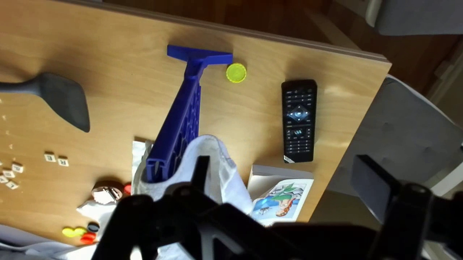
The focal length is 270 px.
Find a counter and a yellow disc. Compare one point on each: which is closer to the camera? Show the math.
Counter: pixel (119, 108), depth ~ 47.9 cm
Yellow disc: pixel (236, 73), depth ~ 42.6 cm
Depths: 42.6 < 47.9
Answer: yellow disc
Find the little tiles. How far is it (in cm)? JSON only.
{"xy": [62, 161], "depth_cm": 56.0}
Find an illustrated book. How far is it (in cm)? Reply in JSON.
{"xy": [282, 202], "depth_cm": 55.5}
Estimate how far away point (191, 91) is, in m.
0.313
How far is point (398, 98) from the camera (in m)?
0.773
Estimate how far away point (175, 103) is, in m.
0.284
